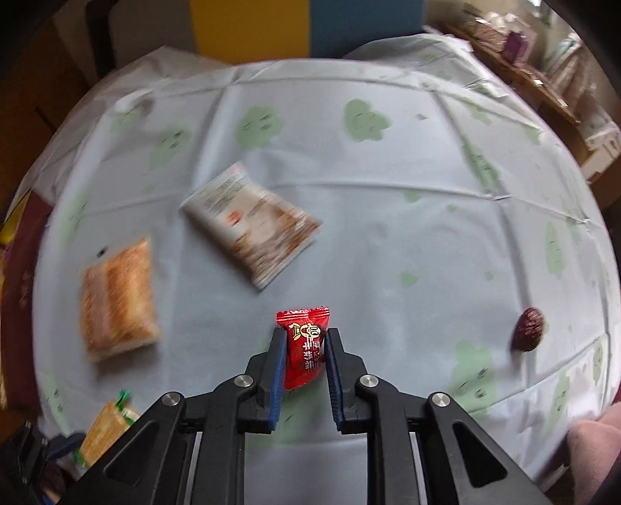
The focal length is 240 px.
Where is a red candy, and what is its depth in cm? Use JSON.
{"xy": [304, 344], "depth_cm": 11.1}
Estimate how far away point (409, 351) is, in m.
0.125
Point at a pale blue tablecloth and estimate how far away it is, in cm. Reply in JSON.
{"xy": [388, 218], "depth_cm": 15.3}
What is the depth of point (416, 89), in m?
0.207
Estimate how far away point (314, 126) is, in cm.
18.3
